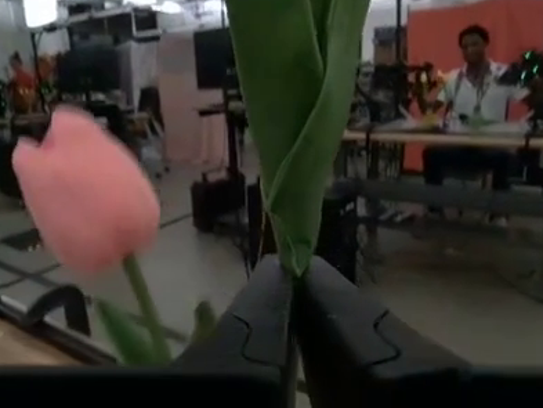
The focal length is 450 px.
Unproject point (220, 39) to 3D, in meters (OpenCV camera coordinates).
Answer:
(-0.334, -1.067, 2.892)

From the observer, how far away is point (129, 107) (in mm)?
4964

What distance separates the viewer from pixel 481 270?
2.68 m

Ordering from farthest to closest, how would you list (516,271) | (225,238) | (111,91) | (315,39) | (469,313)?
(111,91)
(225,238)
(516,271)
(469,313)
(315,39)

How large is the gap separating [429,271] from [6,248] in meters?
2.91

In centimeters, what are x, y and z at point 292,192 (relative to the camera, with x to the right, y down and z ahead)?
(0.4, -0.2, 9.3)

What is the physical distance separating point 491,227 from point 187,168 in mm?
3475

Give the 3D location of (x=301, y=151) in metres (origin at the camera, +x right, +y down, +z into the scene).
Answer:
(0.006, -0.010, 0.090)

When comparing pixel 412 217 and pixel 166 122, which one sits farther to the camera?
pixel 166 122

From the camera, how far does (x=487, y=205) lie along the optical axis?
2.46 metres

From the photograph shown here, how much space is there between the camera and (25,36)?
4677mm

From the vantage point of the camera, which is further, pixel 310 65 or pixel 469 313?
pixel 469 313

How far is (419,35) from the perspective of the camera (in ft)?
11.66

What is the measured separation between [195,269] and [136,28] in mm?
3440

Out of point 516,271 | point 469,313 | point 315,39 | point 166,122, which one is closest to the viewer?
point 315,39

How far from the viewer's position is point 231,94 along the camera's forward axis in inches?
118.13

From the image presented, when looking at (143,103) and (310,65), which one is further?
(143,103)

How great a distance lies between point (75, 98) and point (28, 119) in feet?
1.68

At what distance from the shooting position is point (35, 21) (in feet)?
15.32

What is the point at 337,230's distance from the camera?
7.609 feet

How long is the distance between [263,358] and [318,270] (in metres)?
0.04

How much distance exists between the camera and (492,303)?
2.31 m

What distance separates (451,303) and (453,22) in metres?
2.27
